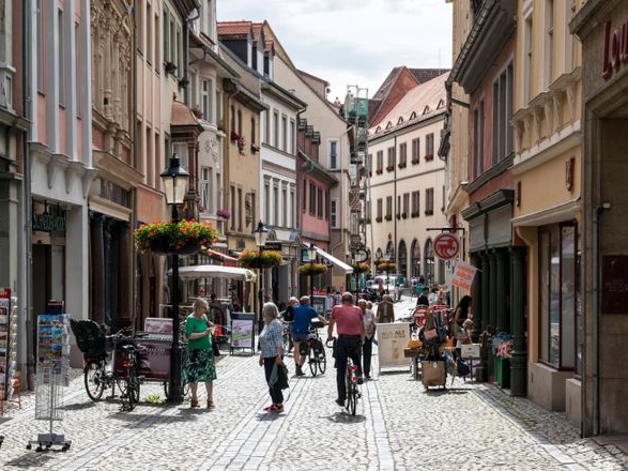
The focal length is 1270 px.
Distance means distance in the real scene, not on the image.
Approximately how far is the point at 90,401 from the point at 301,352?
8.40 m

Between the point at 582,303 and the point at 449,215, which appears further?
the point at 449,215

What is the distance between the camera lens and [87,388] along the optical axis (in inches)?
718

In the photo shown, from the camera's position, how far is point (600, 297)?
1374 cm

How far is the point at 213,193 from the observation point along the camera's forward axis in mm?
44871

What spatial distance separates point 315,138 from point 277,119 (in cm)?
1360

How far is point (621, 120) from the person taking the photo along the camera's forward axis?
45.2ft

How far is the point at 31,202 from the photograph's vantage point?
66.7 feet

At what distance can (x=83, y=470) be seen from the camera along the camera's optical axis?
11.7 metres

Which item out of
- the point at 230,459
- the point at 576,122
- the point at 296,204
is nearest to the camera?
the point at 230,459

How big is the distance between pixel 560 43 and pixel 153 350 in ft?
24.0

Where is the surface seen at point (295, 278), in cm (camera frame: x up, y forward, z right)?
(-228, 6668, -96)

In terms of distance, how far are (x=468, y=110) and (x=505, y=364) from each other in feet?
41.2

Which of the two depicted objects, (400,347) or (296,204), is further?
(296,204)

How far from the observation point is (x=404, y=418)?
671 inches

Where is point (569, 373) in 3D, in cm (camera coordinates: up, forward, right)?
(-187, 1730, 347)

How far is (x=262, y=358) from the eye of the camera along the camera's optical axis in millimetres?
18113

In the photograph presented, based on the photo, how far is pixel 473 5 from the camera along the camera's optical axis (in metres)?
31.2

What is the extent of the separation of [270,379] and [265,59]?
44228 mm

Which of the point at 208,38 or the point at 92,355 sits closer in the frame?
the point at 92,355

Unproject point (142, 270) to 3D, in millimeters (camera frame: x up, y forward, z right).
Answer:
(-919, 33410, -4523)

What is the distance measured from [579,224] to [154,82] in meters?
20.9

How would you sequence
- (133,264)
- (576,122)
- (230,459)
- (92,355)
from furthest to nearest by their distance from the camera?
1. (133,264)
2. (92,355)
3. (576,122)
4. (230,459)
